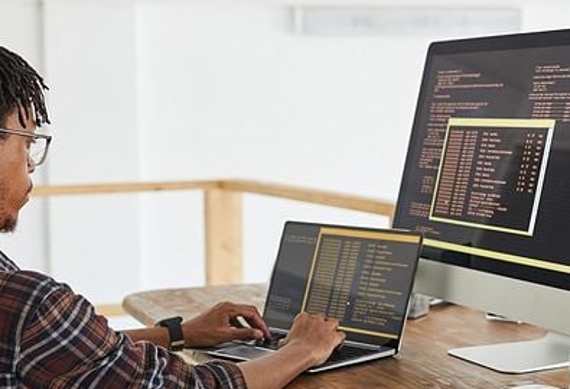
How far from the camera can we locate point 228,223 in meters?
4.12

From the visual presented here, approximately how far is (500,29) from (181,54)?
188 centimetres

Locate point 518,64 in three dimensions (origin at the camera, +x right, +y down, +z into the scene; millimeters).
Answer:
(334, -186, 1559)

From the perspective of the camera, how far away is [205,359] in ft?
4.89

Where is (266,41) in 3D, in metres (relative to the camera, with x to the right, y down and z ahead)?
(-0.10, -0.80, 5.60)

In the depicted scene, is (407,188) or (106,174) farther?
(106,174)

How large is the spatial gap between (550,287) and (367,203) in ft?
4.23

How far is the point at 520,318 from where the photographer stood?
1.45 m

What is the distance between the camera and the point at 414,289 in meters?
1.67

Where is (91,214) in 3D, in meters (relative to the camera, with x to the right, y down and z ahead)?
(-0.93, 0.10, 5.13)

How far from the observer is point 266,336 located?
1561mm

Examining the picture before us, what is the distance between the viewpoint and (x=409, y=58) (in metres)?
5.94

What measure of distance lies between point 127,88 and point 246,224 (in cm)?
95

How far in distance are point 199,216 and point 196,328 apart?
3896 millimetres

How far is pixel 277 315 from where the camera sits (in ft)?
5.50

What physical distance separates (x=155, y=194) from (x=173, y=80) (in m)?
0.58

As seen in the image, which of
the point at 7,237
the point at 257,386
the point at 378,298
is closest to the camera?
the point at 257,386

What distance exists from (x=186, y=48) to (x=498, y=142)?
4.00 meters

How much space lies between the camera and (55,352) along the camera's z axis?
1068 millimetres

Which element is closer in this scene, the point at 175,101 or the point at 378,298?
the point at 378,298

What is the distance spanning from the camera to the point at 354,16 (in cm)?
581

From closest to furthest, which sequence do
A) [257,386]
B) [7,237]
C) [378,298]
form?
[257,386]
[378,298]
[7,237]

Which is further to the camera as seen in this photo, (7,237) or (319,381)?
(7,237)
